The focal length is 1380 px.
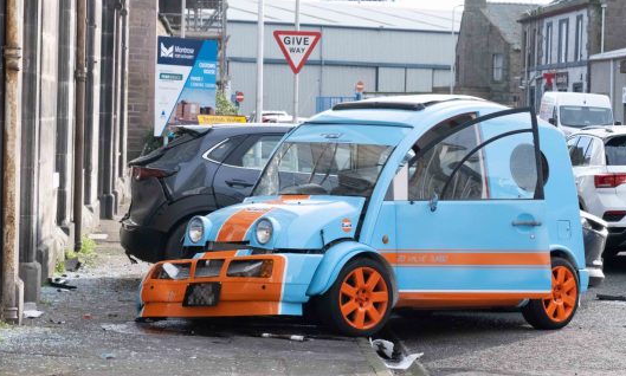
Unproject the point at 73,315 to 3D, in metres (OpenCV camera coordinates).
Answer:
(-1.96, 1.04, 11.36)

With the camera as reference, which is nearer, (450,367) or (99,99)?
(450,367)

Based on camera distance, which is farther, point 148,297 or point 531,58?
point 531,58

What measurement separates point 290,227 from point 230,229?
1.82ft

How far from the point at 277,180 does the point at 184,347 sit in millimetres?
2415

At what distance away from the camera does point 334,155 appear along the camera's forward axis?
1133cm

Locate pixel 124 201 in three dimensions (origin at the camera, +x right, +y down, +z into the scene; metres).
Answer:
(-3.49, 0.25, 25.65)

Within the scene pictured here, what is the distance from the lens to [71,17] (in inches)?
621

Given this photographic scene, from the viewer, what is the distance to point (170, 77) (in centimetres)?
2656

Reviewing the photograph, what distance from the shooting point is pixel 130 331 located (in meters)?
10.4

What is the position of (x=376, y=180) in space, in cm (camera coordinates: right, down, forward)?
(50, -6, 1080)

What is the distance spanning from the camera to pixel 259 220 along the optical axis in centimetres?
1041

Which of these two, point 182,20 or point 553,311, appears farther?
point 182,20

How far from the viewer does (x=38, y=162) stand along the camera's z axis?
40.6 ft

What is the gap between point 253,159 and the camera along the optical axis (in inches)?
542

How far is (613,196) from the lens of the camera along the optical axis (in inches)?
633

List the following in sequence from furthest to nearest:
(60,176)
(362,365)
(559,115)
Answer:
1. (559,115)
2. (60,176)
3. (362,365)

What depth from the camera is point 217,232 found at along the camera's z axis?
10723 mm

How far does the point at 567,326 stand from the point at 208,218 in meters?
3.33

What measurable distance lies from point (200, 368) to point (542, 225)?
12.5 feet

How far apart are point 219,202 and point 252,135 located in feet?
2.78

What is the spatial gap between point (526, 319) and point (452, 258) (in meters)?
1.37

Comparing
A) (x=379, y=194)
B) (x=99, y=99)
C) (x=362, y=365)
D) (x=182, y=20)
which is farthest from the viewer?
(x=182, y=20)
